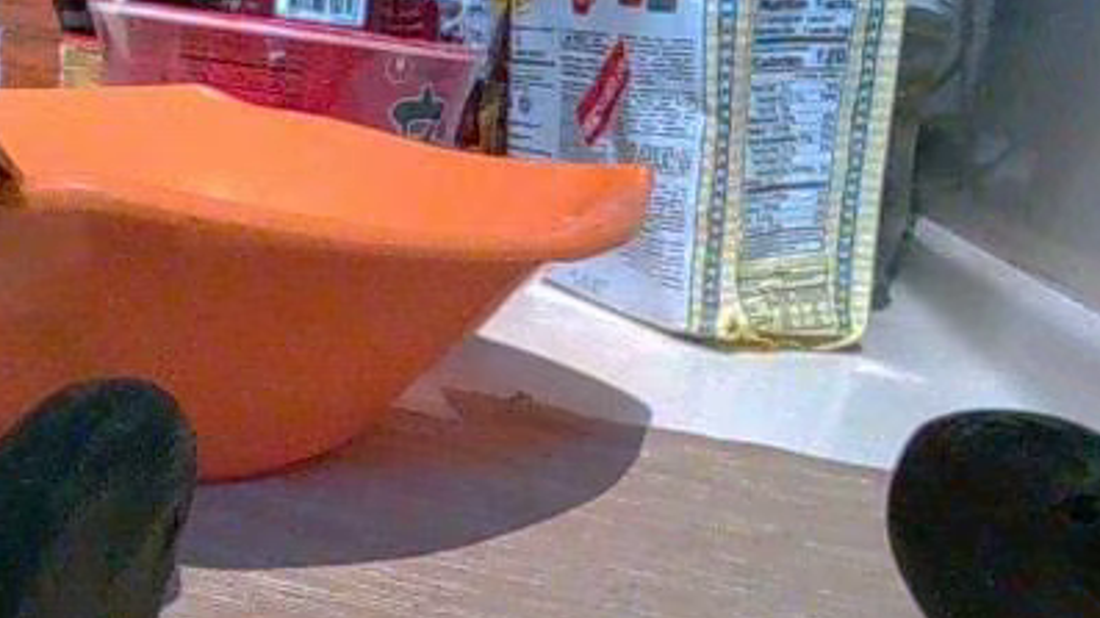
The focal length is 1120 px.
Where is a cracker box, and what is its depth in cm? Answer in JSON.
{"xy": [752, 31], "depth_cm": 33.1}
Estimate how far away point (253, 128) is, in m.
0.291
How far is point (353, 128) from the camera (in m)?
0.288
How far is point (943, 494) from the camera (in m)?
0.094
